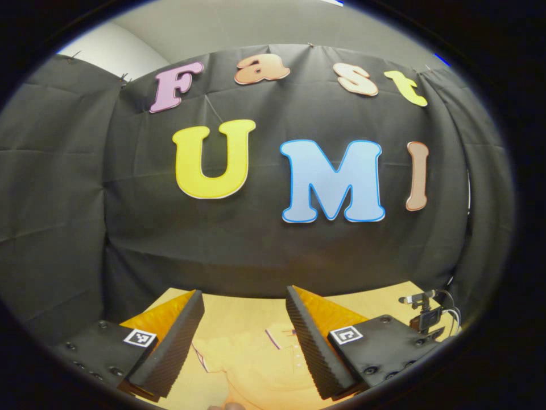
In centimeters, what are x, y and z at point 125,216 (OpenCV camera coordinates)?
(-77.0, 6.8, 72.9)

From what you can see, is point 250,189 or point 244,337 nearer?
point 244,337

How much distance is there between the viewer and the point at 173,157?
2.462 feet

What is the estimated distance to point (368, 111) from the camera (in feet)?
2.25

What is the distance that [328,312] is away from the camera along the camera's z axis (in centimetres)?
9.7

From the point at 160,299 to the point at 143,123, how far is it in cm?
113.6

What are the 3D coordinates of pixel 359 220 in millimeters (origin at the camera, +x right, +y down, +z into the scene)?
(345, 67, 663)

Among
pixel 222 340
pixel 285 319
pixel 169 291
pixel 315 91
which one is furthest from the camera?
pixel 315 91

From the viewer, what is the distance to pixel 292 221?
680 mm

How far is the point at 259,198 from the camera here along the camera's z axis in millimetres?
695

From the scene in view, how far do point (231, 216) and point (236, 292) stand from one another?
38.1 cm

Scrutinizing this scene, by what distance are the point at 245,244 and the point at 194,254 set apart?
0.23m

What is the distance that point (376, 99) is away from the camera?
0.68m

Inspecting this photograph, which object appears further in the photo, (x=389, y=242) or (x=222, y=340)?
(x=389, y=242)

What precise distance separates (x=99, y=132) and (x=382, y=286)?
2.02m

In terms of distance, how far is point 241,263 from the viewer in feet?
2.23

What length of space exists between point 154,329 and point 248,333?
0.55m

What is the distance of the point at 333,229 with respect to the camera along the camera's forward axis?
67.4 cm

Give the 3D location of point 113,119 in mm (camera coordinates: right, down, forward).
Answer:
(-1154, -759, 818)

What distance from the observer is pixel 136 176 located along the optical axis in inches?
29.72

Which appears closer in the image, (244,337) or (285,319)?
(244,337)

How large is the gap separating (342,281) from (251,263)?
40.3 centimetres

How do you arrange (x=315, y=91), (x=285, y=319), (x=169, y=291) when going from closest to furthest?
(x=285, y=319), (x=169, y=291), (x=315, y=91)
